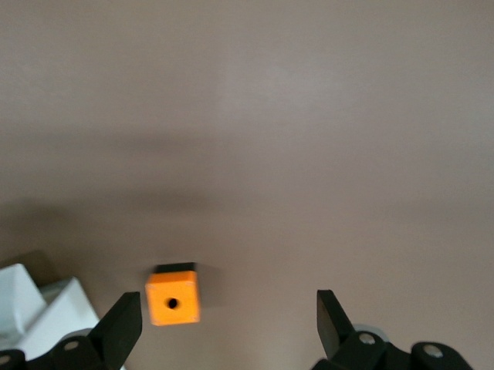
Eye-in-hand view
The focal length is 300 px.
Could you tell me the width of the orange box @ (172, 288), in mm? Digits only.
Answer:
81
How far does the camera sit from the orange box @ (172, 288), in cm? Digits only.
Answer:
47.9
